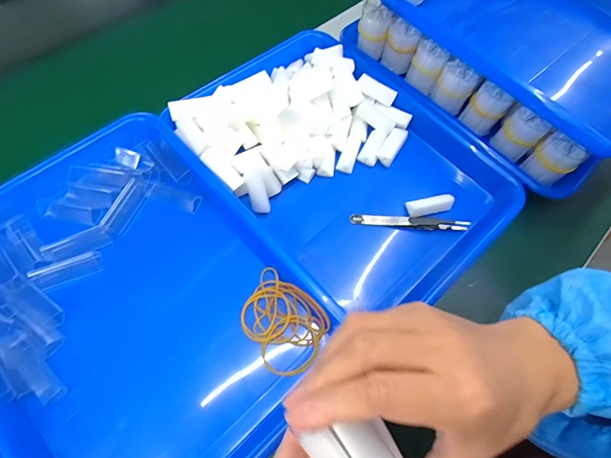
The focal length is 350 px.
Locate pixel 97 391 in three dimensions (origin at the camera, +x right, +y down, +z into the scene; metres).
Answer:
(-0.169, 0.132, 0.283)

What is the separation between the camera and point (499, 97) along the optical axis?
0.36m

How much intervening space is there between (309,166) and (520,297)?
0.22 metres

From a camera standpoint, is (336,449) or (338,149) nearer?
(336,449)

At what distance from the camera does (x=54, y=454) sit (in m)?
0.26

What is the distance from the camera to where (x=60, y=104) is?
1.10 m

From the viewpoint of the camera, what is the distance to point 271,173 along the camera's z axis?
1.172 feet

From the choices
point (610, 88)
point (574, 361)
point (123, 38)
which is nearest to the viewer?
point (574, 361)

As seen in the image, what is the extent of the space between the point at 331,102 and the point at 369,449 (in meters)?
0.33

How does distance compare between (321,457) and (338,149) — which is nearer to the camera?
(321,457)

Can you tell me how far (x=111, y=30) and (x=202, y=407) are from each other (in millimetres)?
1248

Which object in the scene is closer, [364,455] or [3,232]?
[364,455]

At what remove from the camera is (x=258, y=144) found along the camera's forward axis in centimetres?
36.0

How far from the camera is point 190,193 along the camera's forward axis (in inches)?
13.91

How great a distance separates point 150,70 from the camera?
119.7 centimetres

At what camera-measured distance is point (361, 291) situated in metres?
0.33

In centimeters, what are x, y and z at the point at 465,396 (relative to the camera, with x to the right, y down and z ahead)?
(7.3, 7.6, 15.8)

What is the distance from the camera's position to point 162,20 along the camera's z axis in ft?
3.69

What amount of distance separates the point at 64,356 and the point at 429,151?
41.1 cm

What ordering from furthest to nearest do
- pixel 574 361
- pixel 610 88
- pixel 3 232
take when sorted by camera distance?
pixel 610 88
pixel 3 232
pixel 574 361

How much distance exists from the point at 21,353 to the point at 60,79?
1107mm

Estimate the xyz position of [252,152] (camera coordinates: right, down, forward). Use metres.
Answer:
(-0.054, -0.079, 0.357)

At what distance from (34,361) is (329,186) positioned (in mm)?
303
